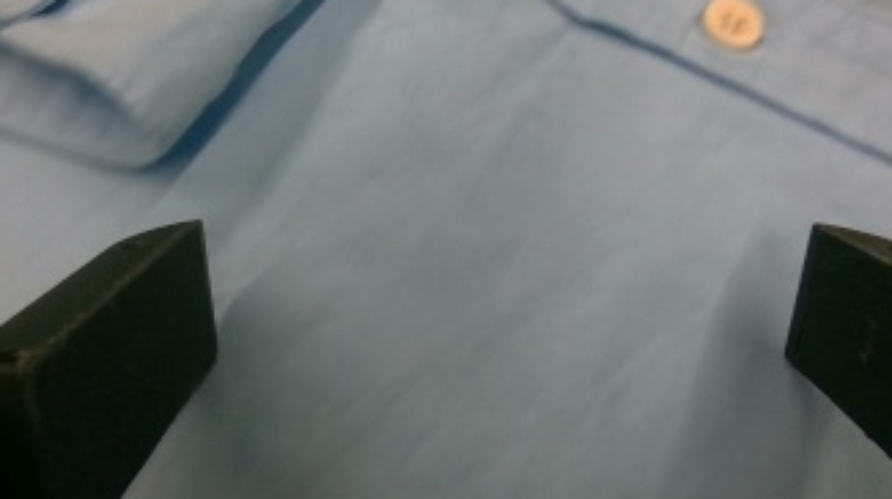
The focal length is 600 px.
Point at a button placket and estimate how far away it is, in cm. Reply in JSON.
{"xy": [731, 20], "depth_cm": 21.8}
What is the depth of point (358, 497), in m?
0.164
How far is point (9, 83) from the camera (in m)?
0.207
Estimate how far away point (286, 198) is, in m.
0.196
